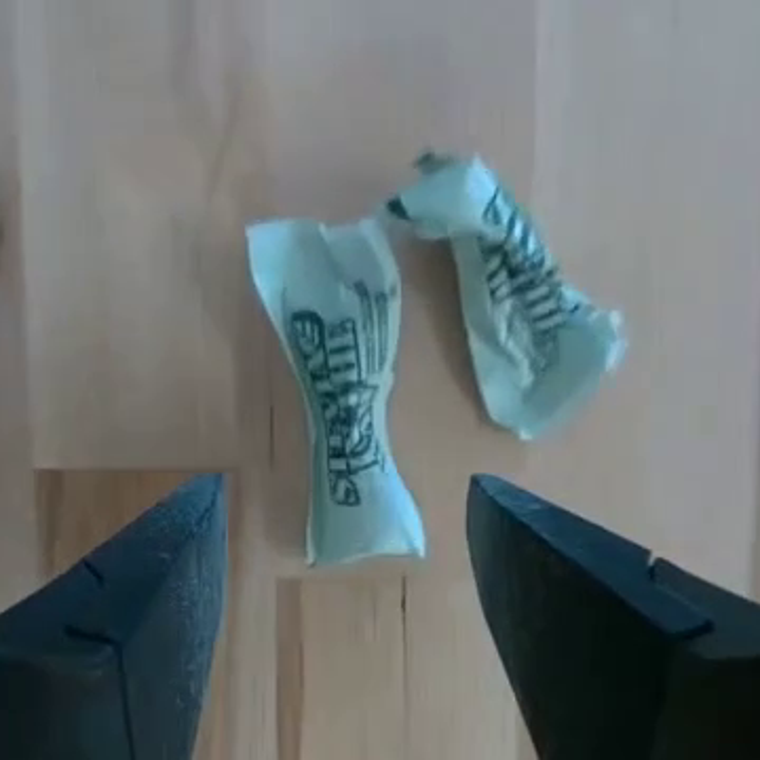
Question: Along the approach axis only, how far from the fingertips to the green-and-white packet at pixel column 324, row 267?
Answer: roughly 17 mm

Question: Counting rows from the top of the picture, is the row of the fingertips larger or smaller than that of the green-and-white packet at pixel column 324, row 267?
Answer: larger

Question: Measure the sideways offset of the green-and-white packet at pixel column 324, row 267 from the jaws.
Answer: 5 mm left

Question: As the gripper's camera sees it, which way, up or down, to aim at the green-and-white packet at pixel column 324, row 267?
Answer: up

